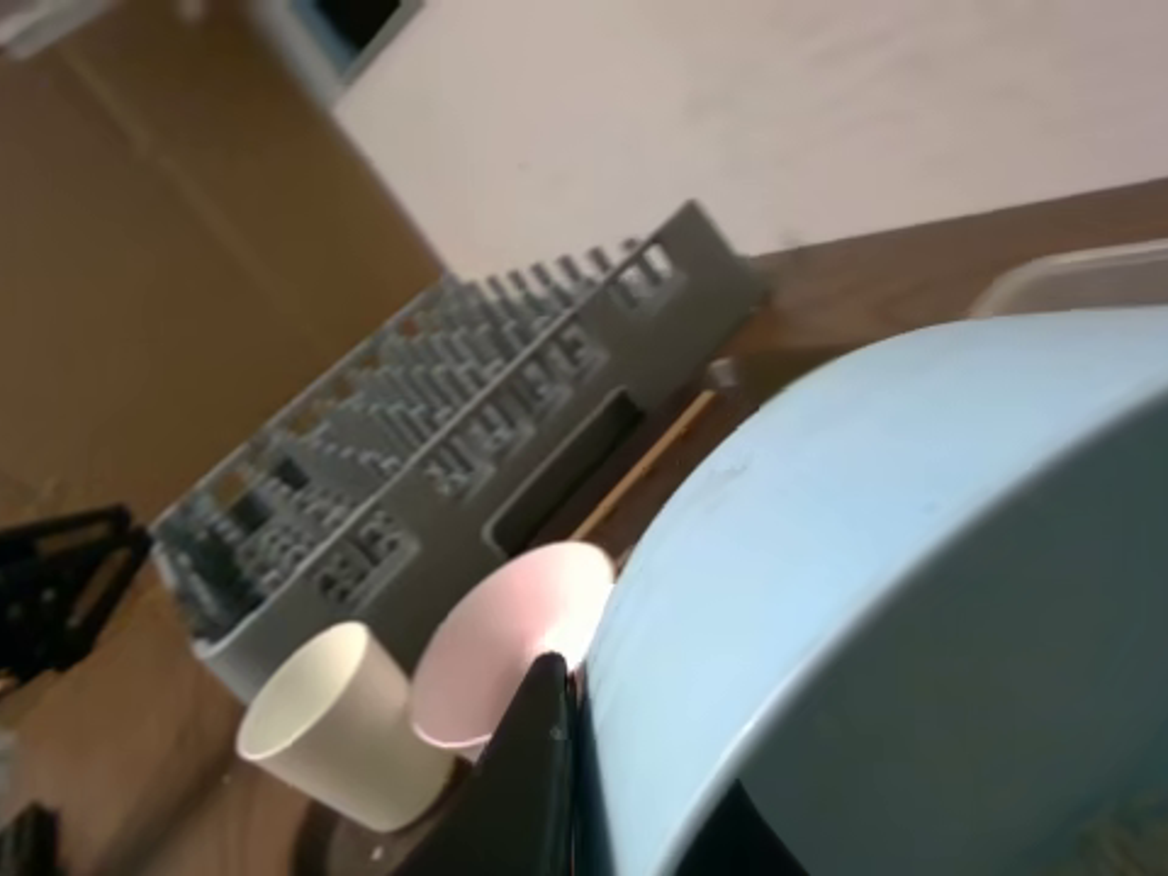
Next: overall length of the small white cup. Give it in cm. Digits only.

10.2

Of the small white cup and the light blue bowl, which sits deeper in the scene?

small white cup

